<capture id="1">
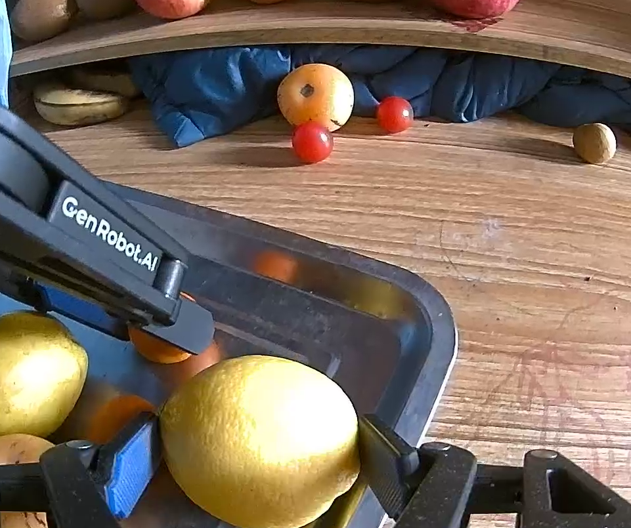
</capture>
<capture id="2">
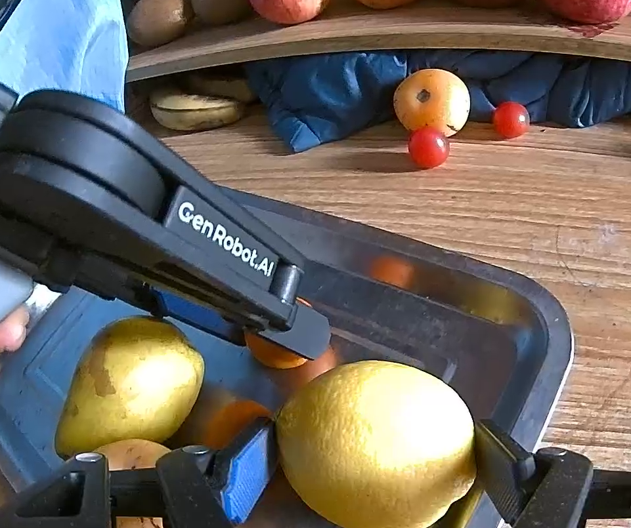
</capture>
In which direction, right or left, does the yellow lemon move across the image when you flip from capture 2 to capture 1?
left

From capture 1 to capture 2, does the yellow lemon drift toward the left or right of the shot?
right

